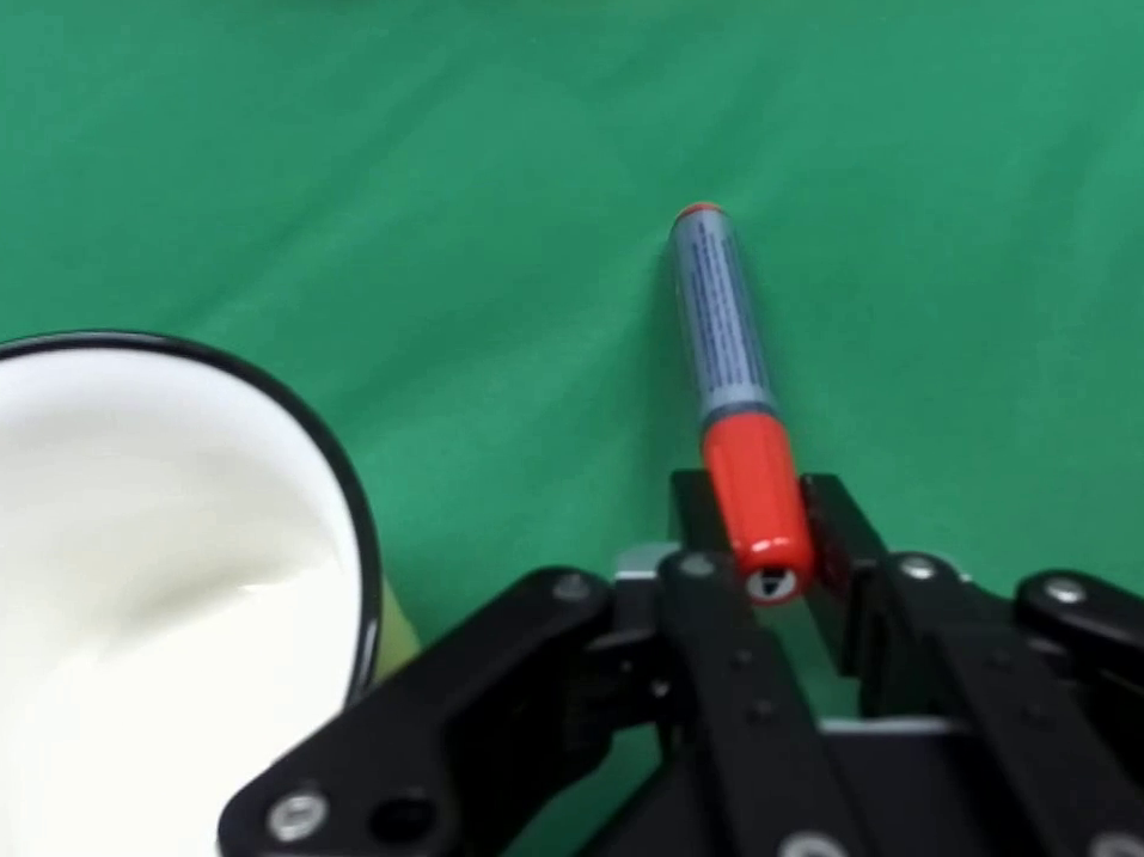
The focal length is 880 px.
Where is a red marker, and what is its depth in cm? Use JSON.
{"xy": [745, 442], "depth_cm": 17.5}
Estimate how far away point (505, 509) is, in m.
0.216
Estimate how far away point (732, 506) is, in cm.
16.5
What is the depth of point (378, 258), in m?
0.254
